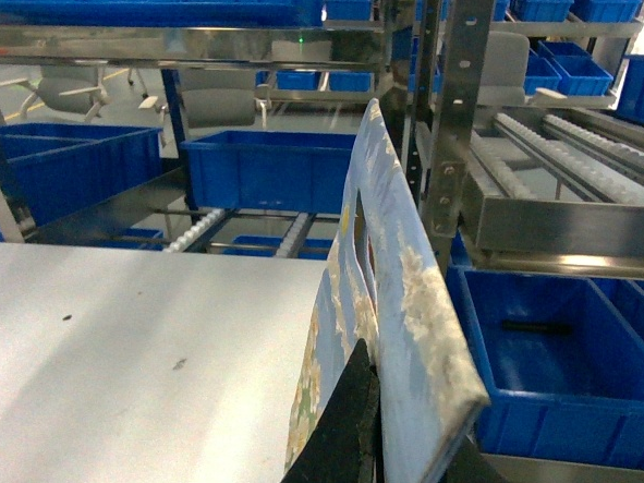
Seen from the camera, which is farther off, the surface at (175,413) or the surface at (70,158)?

The surface at (70,158)

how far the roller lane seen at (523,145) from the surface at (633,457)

Around 0.691 meters

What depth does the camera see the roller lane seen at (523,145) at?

Around 1.022 meters

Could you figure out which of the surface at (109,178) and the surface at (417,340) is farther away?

The surface at (109,178)

